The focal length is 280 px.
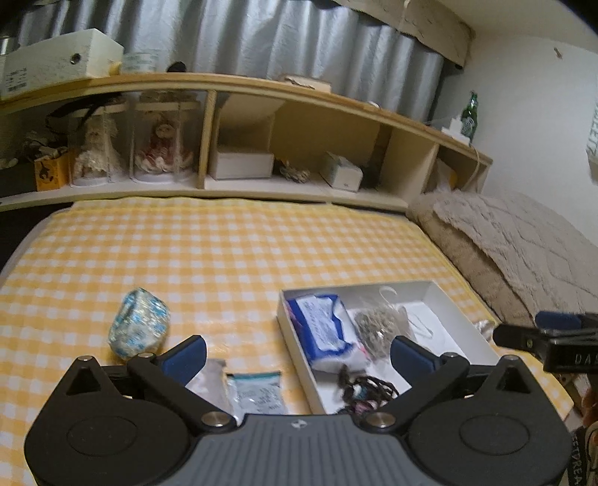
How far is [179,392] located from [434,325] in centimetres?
49.8

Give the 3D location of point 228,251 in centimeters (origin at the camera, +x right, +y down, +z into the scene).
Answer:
(-13.0, -4.1, 51.0)

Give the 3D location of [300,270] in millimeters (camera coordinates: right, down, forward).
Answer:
(5, -6, 520)

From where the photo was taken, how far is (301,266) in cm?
52.8

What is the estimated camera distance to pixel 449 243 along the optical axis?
27.88 inches

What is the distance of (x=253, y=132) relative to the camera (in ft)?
2.482

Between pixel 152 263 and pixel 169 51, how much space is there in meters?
0.726

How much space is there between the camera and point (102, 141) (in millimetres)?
525

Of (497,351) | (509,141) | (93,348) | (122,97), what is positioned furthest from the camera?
(509,141)

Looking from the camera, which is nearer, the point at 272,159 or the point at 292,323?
the point at 292,323

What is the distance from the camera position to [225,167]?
69.7cm

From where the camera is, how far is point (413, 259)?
0.655 m

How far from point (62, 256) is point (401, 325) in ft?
1.922

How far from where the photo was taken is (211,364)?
313 mm

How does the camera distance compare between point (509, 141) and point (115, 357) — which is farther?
point (509, 141)

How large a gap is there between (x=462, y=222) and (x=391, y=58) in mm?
721

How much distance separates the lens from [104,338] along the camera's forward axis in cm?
29.5

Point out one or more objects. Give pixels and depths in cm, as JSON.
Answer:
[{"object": "small teal-topped sachet", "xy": [255, 392], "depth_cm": 30.1}, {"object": "blue floral pouch", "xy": [140, 323], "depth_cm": 28.3}]
